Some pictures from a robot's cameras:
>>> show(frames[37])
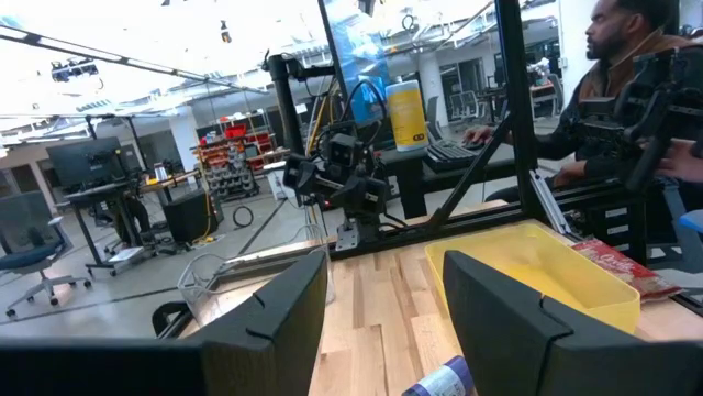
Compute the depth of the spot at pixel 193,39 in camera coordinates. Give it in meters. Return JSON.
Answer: {"value_m": 4.35}
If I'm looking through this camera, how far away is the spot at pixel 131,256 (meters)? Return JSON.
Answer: {"value_m": 4.12}
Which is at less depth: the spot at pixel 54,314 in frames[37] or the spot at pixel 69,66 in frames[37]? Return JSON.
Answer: {"value": "spot at pixel 54,314 in frames[37]"}
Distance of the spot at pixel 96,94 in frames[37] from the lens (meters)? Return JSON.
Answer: {"value_m": 4.57}
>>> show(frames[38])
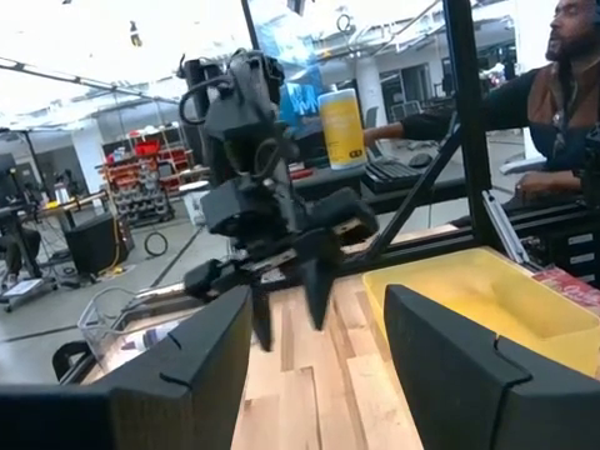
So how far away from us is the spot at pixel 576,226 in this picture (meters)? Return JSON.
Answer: {"value_m": 0.79}
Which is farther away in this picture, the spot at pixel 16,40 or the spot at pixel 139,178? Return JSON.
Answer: {"value": "spot at pixel 139,178"}
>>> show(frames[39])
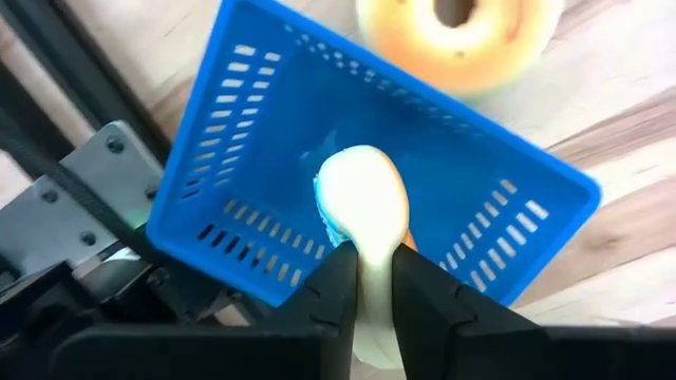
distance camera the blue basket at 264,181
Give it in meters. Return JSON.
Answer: {"value_m": 0.20}
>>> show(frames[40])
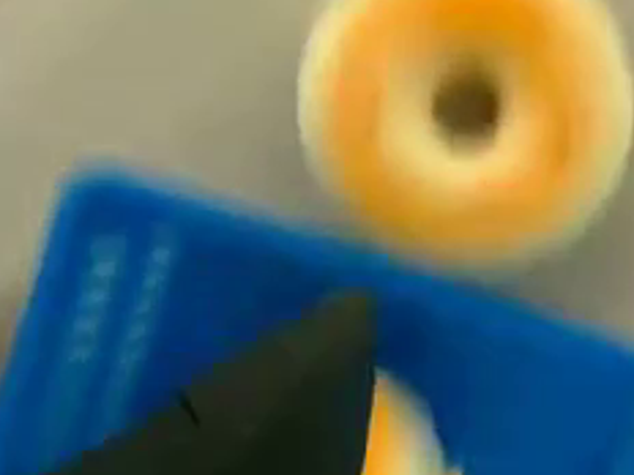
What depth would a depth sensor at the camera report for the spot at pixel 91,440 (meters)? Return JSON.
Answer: {"value_m": 0.21}
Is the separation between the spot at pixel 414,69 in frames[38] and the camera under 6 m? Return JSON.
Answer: {"value": true}
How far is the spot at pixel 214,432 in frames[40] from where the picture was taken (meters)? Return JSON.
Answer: {"value_m": 0.07}
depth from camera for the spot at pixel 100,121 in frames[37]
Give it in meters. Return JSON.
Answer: {"value_m": 4.68}
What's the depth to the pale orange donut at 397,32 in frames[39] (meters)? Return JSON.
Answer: {"value_m": 0.14}
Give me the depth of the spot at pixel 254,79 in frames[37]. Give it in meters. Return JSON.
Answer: {"value_m": 4.82}
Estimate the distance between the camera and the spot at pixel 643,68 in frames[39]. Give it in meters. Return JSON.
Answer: {"value_m": 0.16}
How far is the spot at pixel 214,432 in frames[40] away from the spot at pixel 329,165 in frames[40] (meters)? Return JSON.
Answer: {"value_m": 0.14}
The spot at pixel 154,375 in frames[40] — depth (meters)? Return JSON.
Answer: {"value_m": 0.22}
